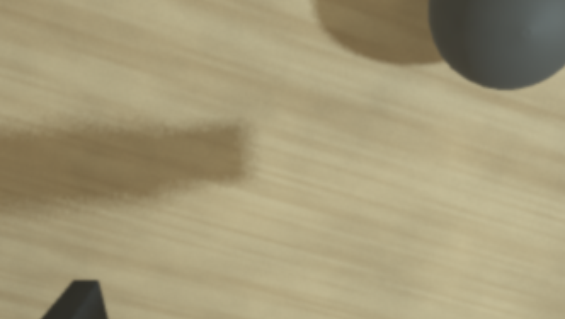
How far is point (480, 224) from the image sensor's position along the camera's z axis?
204 millimetres

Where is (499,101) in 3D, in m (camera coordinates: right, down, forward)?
(0.071, -0.019, 0.181)

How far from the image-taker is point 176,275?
23.3cm

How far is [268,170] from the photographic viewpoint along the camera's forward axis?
20.5 cm

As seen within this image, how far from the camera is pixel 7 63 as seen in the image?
20.0cm

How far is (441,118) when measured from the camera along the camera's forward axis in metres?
0.187

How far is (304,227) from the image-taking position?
0.705ft

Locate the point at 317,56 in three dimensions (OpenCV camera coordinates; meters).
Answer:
(0.011, -0.032, 0.183)

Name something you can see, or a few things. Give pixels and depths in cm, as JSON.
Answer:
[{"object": "ball", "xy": [509, 7], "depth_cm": 12.7}]

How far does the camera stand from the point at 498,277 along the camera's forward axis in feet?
0.703

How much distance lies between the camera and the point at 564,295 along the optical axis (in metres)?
0.215
